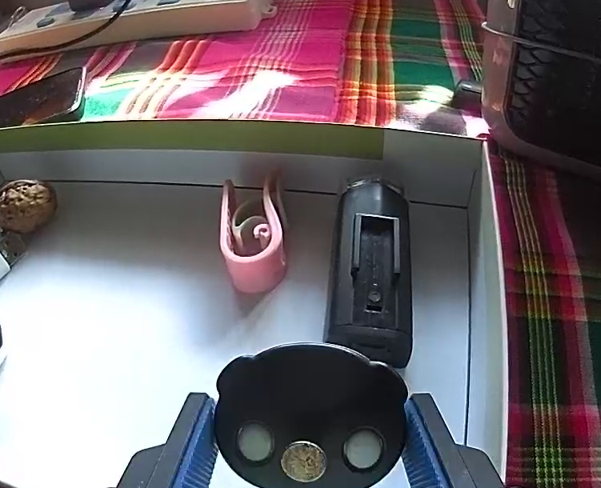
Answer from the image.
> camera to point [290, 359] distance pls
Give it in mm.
109 mm
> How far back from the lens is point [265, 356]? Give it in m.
0.109 m
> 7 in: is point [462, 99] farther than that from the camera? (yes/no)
yes
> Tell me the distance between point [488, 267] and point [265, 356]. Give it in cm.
7.3 cm
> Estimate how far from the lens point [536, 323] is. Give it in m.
0.157 m
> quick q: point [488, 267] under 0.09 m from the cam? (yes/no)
no
